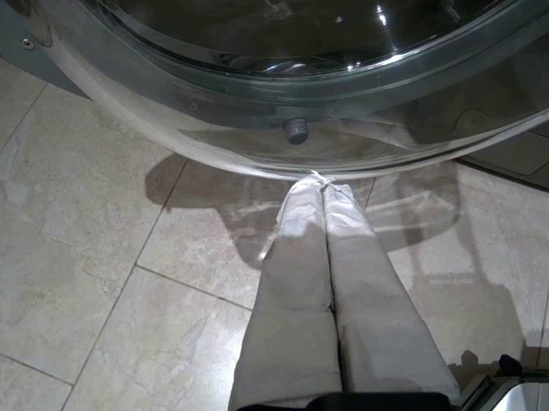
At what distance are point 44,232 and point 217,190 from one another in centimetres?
30.8

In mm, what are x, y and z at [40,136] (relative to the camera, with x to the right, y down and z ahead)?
(-444, -131, 782)

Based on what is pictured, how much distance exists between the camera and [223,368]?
630 mm

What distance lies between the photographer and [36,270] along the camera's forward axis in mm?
692

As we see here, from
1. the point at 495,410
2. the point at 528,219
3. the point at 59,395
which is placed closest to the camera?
the point at 495,410

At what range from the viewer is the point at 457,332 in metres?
0.641

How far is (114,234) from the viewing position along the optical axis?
711 millimetres

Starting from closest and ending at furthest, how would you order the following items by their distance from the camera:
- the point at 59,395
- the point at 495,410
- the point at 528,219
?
the point at 495,410 < the point at 59,395 < the point at 528,219

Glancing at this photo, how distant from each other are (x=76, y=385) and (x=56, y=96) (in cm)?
54.1

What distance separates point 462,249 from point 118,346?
59.2 centimetres

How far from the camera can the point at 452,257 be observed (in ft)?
2.251

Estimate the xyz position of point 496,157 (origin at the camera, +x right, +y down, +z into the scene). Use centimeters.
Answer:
(37.7, -8.1, 68.4)

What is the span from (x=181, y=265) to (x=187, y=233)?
0.186 feet

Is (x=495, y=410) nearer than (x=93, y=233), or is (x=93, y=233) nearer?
(x=495, y=410)

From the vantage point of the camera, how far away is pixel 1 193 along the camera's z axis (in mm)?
744

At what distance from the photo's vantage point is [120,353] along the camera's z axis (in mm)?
640

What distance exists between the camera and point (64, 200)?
0.736 m

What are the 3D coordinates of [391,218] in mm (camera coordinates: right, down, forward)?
(206, 23, 713)

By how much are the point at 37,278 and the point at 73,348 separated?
13.7cm

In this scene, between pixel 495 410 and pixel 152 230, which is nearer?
pixel 495 410

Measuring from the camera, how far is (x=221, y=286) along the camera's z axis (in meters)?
0.675

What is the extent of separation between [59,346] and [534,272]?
792 millimetres
